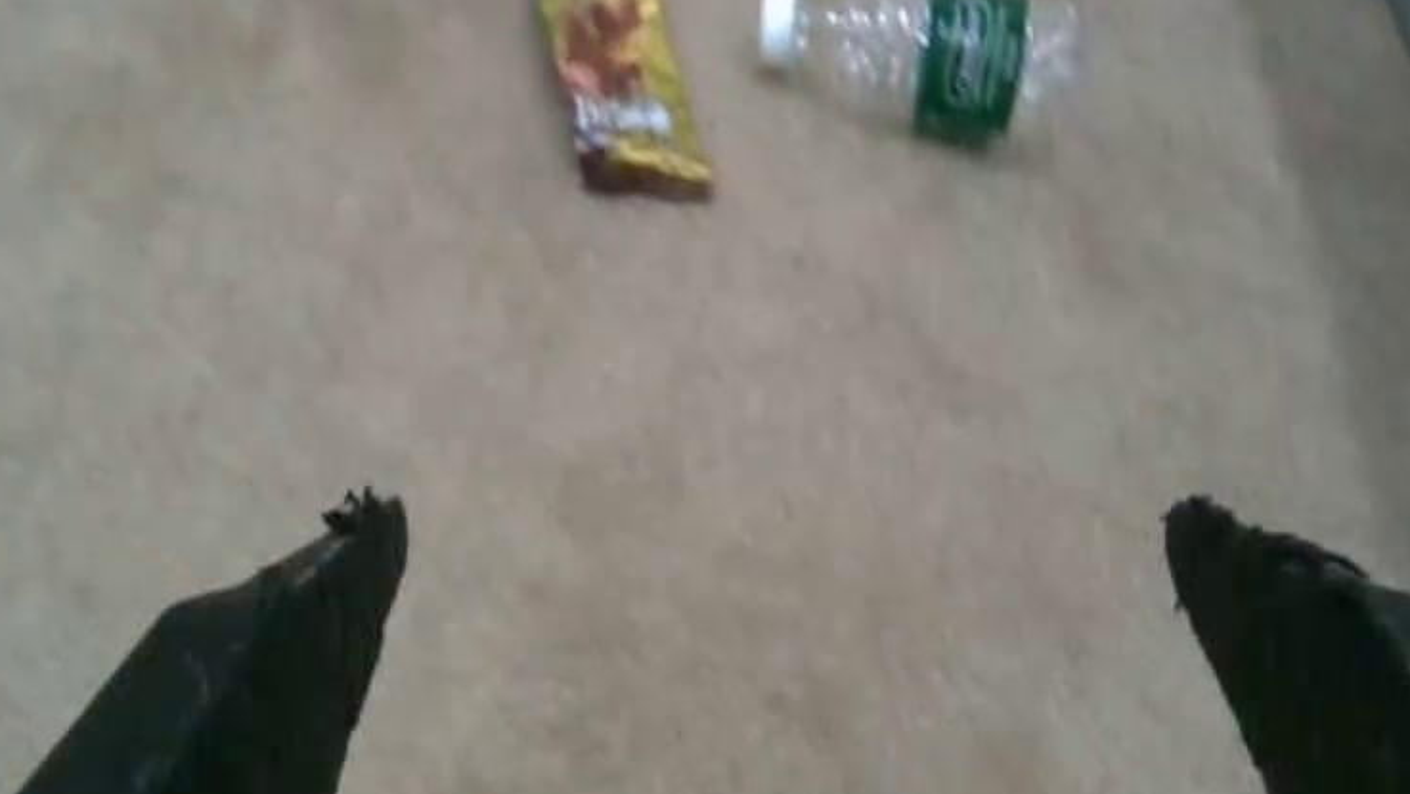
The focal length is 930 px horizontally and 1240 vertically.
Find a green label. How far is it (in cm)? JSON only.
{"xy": [976, 22], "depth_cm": 48.9}
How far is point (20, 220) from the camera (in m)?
0.397
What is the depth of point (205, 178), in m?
0.427
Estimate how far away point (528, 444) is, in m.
0.380
